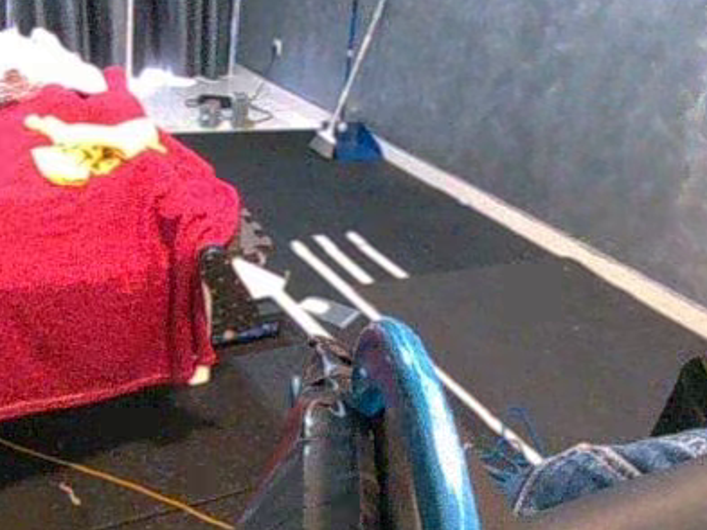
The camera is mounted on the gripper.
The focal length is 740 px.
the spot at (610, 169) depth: 6.7 feet
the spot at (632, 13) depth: 6.4 feet
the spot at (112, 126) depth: 4.4 feet
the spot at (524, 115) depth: 7.2 feet
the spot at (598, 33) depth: 6.6 feet
